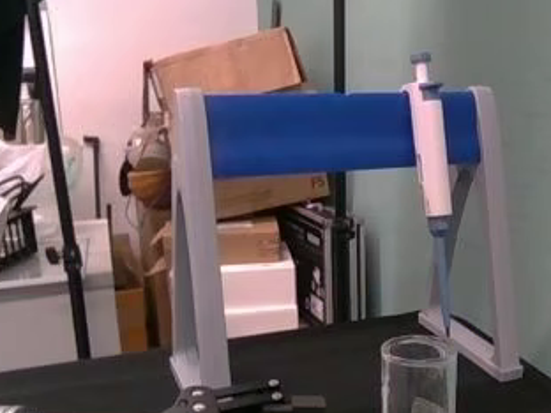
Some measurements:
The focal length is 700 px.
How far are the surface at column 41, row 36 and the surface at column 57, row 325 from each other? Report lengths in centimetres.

Somewhere around 47.8 centimetres.

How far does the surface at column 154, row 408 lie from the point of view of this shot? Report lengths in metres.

0.632 metres, roughly.

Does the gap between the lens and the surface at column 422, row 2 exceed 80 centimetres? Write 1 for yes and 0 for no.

1

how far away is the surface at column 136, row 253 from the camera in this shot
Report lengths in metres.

The camera is 2.456 metres from the surface at column 136, row 253.

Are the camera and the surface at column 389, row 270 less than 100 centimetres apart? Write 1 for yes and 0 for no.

0

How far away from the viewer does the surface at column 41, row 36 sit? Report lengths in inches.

It's 43.6 inches away.

